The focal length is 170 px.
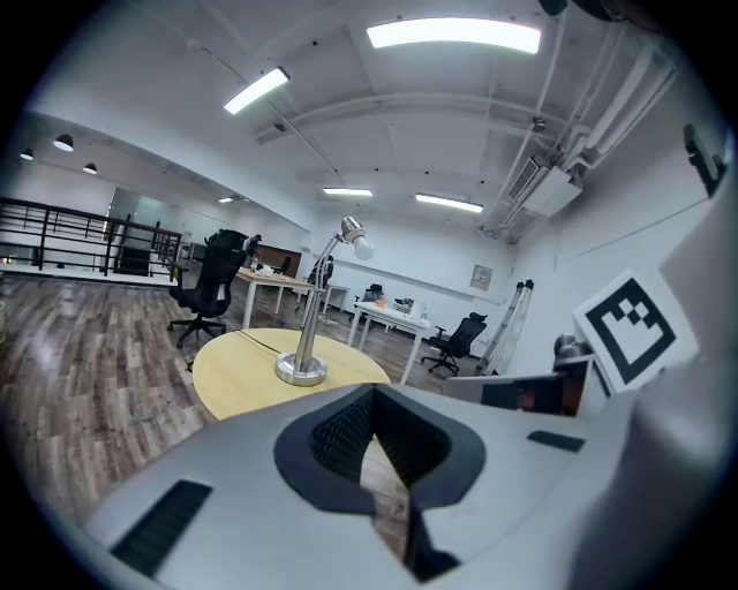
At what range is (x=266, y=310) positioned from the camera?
10.051 feet

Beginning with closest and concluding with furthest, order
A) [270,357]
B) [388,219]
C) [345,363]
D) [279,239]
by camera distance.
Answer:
[270,357] < [345,363] < [388,219] < [279,239]

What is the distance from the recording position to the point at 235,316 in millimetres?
2282

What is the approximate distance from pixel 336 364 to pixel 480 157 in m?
3.407

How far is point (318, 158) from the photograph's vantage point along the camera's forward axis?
322.5 cm

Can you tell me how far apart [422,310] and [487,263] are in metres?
2.958

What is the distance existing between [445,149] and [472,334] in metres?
3.086

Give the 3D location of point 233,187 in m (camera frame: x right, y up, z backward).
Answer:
(-2.904, 2.306, -2.731)

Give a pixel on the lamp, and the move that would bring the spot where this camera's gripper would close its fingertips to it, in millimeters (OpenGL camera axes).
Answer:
[309, 328], offset (-176, -34, -342)

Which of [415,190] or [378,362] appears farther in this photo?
[415,190]

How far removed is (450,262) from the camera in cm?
409.2

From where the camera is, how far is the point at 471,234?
154.70 inches

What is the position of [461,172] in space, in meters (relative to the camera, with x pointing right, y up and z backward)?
(1.627, 2.257, -2.552)

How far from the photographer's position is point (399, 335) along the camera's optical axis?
4157 millimetres

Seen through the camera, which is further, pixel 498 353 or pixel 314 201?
pixel 314 201

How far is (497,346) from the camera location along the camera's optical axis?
8.993 feet

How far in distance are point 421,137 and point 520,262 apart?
326.6 cm

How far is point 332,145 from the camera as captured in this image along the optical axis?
110.41 inches
